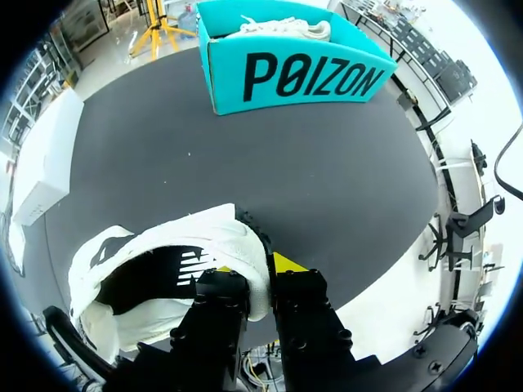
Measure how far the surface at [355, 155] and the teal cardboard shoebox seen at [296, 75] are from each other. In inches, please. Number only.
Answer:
7.7
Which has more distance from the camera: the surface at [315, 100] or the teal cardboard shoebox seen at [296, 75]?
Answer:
surface at [315, 100]
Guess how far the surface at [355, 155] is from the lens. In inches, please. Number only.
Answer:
12.4
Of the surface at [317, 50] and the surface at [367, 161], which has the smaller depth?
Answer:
surface at [317, 50]
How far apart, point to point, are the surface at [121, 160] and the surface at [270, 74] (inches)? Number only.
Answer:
11.9
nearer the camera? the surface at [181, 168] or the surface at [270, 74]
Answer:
surface at [270, 74]
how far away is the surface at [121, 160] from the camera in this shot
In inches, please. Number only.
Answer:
9.6
